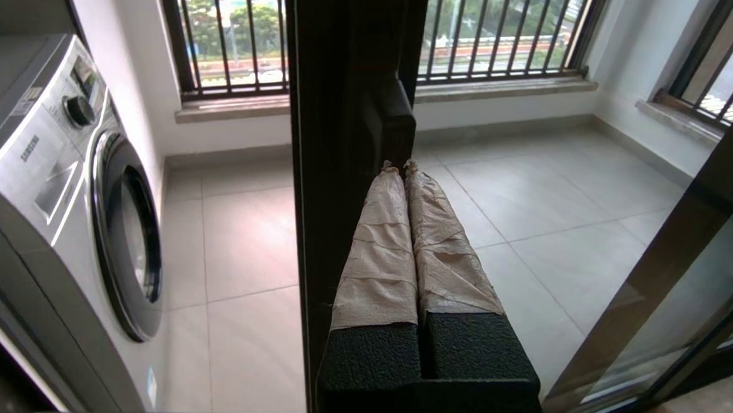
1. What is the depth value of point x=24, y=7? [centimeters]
89.9 centimeters
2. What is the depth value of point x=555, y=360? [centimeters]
139.8 centimeters
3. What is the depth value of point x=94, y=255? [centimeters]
73.1 centimeters
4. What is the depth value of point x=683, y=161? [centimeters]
215.9 centimeters
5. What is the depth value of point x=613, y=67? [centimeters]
241.3 centimeters
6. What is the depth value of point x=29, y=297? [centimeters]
62.3 centimeters
